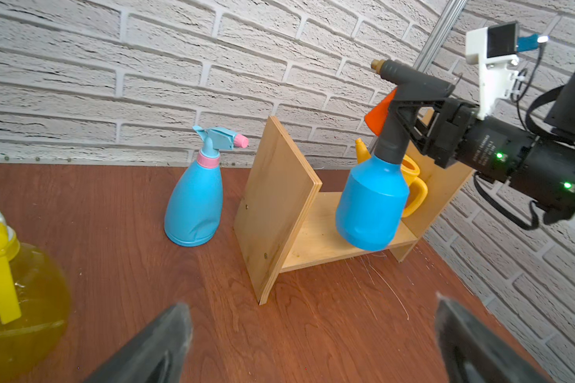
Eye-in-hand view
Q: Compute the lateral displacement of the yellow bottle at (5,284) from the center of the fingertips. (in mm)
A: left: 213
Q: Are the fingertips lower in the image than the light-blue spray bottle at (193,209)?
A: yes
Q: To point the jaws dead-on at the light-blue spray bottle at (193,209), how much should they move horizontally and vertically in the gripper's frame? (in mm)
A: left: 181, down: 149
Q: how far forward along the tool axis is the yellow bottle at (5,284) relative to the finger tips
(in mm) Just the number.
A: 64
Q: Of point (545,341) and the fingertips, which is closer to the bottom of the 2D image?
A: point (545,341)
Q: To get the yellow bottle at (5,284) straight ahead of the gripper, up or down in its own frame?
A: down
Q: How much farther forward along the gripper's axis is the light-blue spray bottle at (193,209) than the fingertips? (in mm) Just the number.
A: 261
